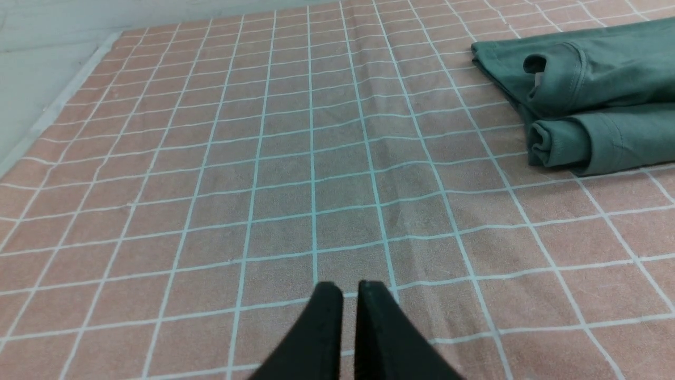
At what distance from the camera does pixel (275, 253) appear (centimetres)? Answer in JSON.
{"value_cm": 32.3}
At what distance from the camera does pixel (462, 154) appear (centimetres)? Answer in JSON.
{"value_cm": 38.2}
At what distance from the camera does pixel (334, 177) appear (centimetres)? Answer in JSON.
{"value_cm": 38.0}
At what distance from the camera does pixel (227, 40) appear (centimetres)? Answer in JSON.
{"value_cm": 63.9}
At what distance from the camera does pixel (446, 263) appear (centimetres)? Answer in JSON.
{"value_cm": 29.8}
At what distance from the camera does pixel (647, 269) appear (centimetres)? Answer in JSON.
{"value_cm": 27.7}
